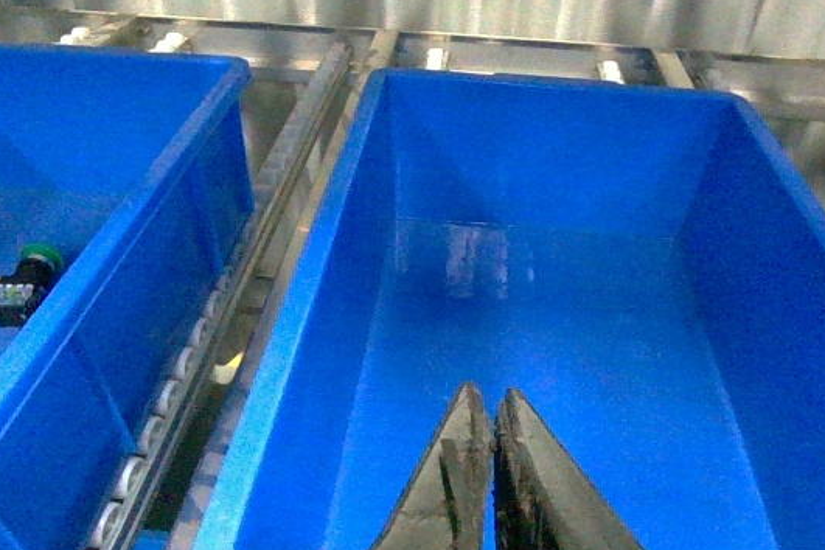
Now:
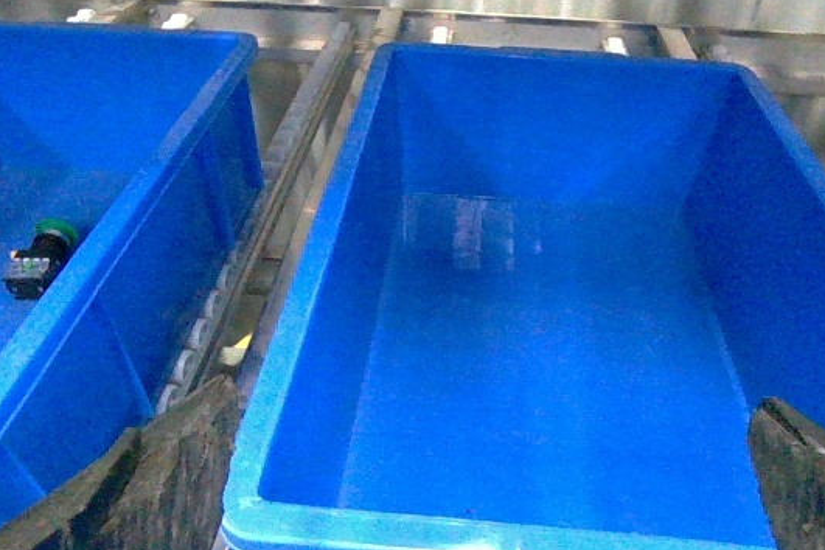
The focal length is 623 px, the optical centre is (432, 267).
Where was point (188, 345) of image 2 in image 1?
[173, 375]
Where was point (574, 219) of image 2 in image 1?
[568, 246]
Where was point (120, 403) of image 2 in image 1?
[100, 439]
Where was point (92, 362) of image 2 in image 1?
[70, 399]
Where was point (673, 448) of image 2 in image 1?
[667, 485]
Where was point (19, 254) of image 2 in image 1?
[2, 280]
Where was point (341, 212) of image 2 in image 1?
[329, 244]
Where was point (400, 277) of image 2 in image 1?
[391, 304]
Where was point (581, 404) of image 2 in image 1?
[574, 439]
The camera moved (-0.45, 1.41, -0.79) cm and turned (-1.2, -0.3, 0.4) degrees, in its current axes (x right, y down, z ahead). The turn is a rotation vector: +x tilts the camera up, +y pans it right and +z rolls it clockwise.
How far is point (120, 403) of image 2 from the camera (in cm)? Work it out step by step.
In image 1: (100, 439)
Lens distortion: small
With the camera's turn undone = (100, 439) rotated by (1.2, 0.3, -0.4) degrees = (107, 427)
Shift in y = 427 - 403 = 24 px
Pixels from centre = 427 - 267 = 160 px
Depth = (focal length * move down - pixels from centre * move ahead) / shift = (623 * 1.41 - 160 * (-0.79)) / 24 = (878.43 - (-126.4)) / 24 = 1004.83 / 24 = 41.9 cm
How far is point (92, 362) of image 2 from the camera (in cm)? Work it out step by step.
In image 1: (70, 399)
Lens distortion: small
With the camera's turn undone = (70, 399) rotated by (1.2, 0.3, -0.4) degrees = (77, 388)
Shift in y = 388 - 362 = 26 px
Pixels from centre = 388 - 267 = 121 px
Depth = (focal length * move down - pixels from centre * move ahead) / shift = (623 * 1.41 - 121 * (-0.79)) / 26 = (878.43 - (-95.59)) / 26 = 974.02 / 26 = 37.5 cm
